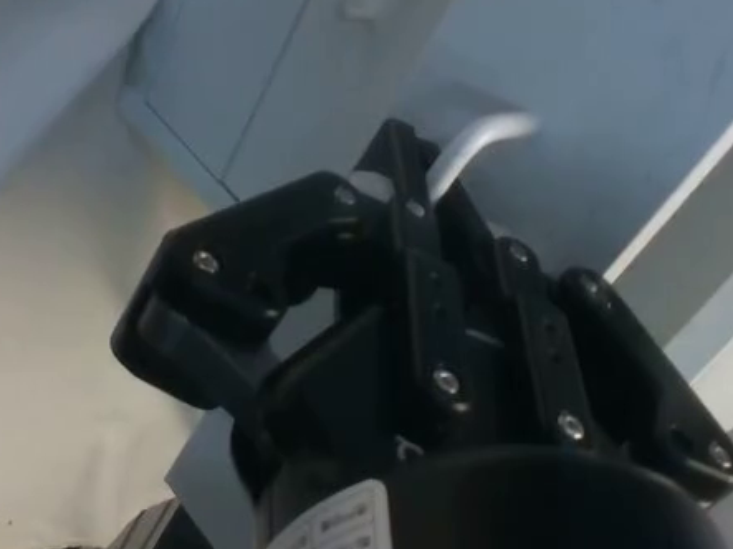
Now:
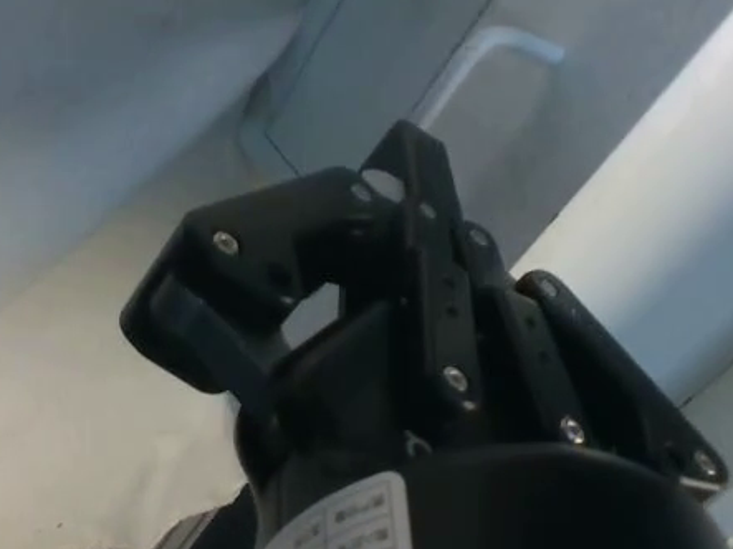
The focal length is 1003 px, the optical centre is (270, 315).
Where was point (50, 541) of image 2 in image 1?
[2, 539]
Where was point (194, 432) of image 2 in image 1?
[139, 418]
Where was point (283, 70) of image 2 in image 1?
[156, 33]
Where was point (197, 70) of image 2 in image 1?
[61, 38]
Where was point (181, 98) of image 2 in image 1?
[47, 68]
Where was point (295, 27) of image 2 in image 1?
out of view
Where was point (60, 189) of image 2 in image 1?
out of view
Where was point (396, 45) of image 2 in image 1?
out of view
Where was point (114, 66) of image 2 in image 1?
out of view
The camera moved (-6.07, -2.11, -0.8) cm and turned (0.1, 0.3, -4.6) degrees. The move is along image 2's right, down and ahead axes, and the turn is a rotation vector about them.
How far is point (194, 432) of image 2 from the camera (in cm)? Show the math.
Match in image 1: (139, 418)
Lens distortion: small
Without the rotation = (139, 418) rotated by (-0.1, -0.3, 4.6) degrees = (126, 409)
Parallax in x = 126 - 194 = -68 px
Pixels from centre = 126 - 270 = -144 px
Depth = (focal length · move right - pixels from centre · move ahead) / parallax = (1003 · (-6.07) - (-144) · (-0.8)) / (-68) = (-6088.21 - 115.2) / (-68) = -6203.41 / (-68) = 91.2 cm
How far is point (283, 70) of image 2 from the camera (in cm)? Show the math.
Match in image 1: (156, 33)
Lens distortion: small
Without the rotation = (156, 33) rotated by (-0.1, -0.3, 4.6) degrees = (174, 26)
Parallax in x = 174 - 283 = -109 px
Pixels from centre = 174 - 270 = -96 px
Depth = (focal length · move right - pixels from centre · move ahead) / parallax = (1003 · (-6.07) - (-96) · (-0.8)) / (-109) = (-6088.21 - 76.8) / (-109) = -6165.01 / (-109) = 56.6 cm
